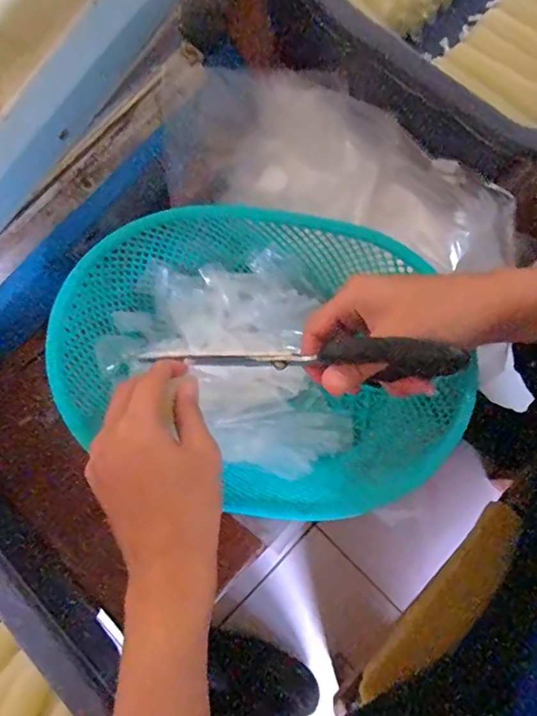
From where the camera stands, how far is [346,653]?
26.55 inches

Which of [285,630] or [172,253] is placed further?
[285,630]

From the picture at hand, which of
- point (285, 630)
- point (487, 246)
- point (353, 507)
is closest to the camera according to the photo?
point (353, 507)

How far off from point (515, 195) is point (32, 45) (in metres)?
0.492

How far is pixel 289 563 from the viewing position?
712mm

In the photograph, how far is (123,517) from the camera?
292 millimetres

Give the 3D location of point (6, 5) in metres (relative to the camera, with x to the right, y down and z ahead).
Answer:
(-0.246, -0.331, 0.475)

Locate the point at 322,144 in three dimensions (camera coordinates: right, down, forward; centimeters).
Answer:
(4.7, -18.5, 43.7)

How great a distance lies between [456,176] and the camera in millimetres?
451

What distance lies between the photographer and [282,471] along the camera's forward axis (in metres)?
0.405

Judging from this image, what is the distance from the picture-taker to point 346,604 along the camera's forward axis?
699 mm

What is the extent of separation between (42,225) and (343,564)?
1.897ft

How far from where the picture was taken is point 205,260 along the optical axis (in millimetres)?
433

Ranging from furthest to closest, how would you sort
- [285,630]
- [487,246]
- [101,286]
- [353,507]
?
[285,630] → [487,246] → [101,286] → [353,507]

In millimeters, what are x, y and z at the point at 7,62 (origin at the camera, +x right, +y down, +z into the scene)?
(-257, -291, 499)

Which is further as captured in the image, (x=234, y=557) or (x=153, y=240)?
(x=234, y=557)

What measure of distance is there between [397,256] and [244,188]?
167 millimetres

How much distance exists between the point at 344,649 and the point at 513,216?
575 mm

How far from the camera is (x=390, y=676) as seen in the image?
19.46 inches

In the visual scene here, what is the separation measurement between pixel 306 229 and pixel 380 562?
0.516 m

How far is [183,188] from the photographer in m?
0.480

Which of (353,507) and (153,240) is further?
(153,240)

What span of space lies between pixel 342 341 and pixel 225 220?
15.8 cm
